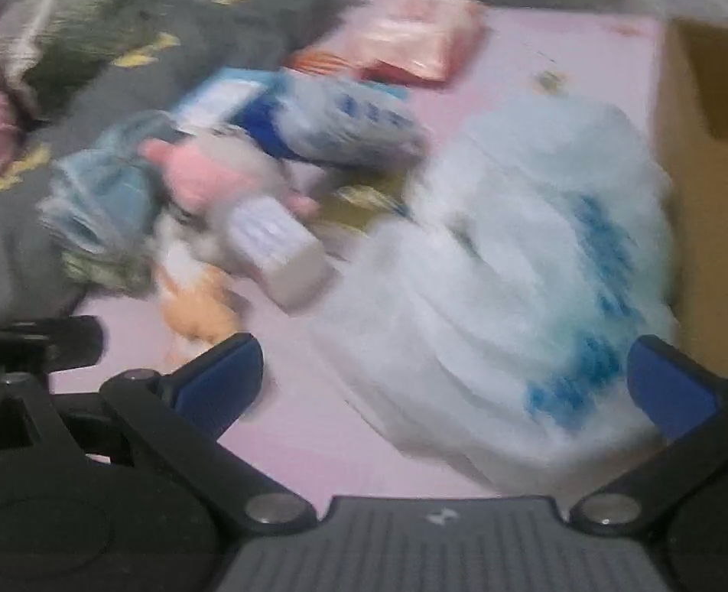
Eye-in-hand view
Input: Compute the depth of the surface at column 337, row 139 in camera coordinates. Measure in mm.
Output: 374 mm.
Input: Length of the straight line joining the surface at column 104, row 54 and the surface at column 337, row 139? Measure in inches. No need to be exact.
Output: 18 in.
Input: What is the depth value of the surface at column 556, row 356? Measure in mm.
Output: 201 mm.
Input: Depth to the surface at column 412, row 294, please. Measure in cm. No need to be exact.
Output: 25 cm.
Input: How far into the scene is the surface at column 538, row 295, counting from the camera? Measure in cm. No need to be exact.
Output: 22 cm.
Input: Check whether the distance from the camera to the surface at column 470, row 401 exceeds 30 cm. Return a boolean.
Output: False
